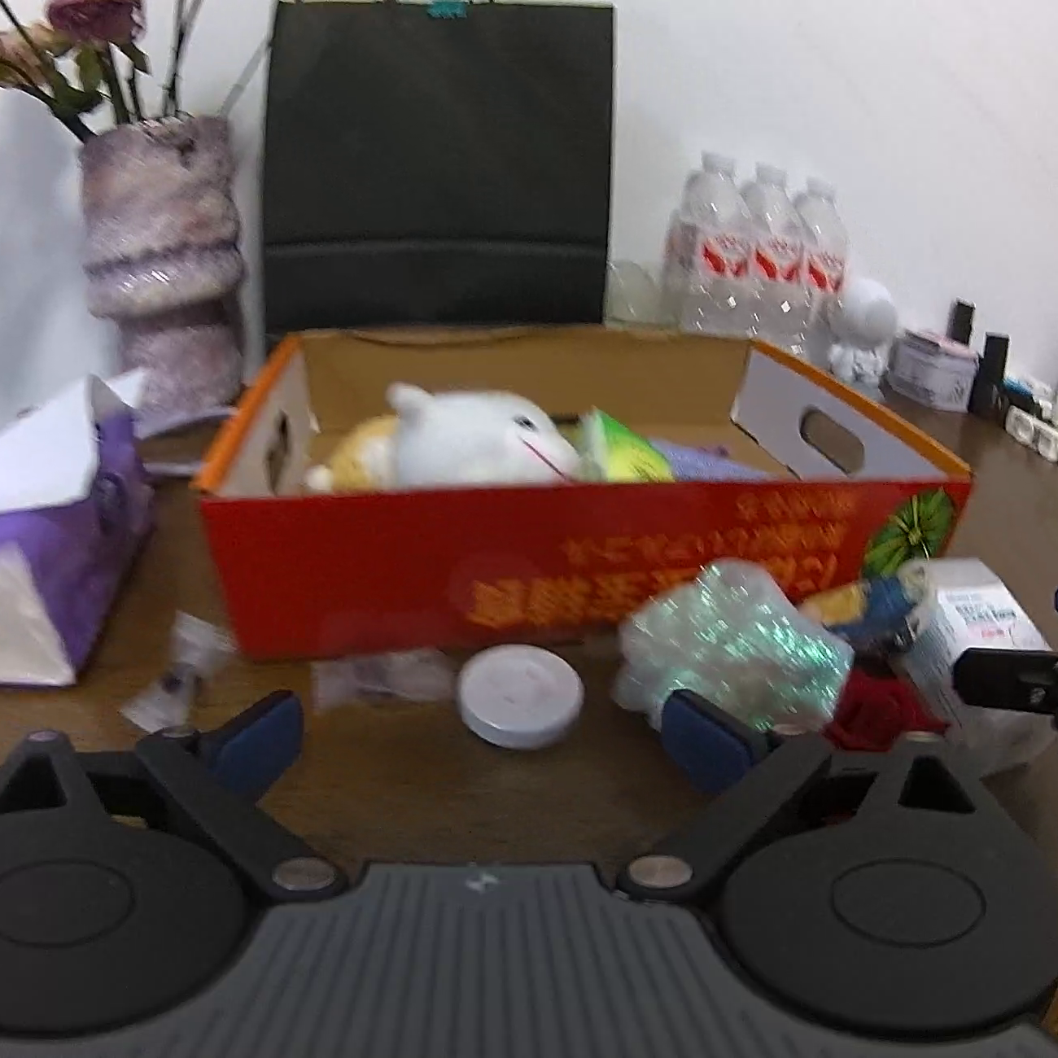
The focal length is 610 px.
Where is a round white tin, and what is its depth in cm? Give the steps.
Position in the image: (520, 695)
Edges: (456, 697), (583, 697)
Apparent size = 583 - 456 = 127 px
True size: about 4.1 cm
Distance = focal length * true size / apparent size = 610 * 4.1 / 127 = 19.7 cm
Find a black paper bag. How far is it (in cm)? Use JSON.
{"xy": [439, 163], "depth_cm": 36.0}
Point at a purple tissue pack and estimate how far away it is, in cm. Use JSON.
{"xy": [6, 554], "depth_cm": 15.8}
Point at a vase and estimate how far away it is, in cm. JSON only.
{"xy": [165, 252], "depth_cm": 34.6}
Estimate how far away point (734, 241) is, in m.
0.465
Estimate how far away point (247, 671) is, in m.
0.208
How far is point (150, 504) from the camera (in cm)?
29.0
